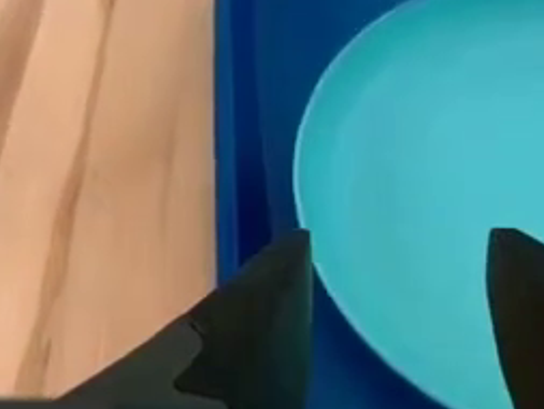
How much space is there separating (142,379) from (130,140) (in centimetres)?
31.5

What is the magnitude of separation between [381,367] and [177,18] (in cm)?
24.8

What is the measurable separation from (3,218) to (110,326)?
0.09 meters

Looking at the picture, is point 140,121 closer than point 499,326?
No

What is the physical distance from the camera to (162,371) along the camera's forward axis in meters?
0.07

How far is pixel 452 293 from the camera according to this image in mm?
290

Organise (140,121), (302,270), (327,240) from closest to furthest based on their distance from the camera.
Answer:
(302,270)
(327,240)
(140,121)

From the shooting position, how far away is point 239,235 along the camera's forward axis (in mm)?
307

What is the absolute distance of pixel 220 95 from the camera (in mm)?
351

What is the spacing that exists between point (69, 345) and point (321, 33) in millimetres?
215

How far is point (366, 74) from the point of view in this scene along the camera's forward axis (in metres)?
0.35

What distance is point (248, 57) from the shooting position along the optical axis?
387 mm

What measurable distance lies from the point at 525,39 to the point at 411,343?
18.8cm

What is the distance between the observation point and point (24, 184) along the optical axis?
360 millimetres

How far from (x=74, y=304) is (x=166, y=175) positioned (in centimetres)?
7.6

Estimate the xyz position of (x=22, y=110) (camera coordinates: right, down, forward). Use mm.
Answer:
(-136, -52, 389)

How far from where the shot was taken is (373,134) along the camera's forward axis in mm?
342

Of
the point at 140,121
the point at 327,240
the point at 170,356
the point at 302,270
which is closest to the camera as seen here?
the point at 170,356

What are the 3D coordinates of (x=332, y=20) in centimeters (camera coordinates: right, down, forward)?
(3.6, -10.9, 40.2)

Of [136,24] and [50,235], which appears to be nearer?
[50,235]

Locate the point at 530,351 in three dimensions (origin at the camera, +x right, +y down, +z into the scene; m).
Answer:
(0.033, 0.018, 0.087)

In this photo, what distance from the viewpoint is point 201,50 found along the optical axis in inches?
15.83

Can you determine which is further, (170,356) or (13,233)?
(13,233)
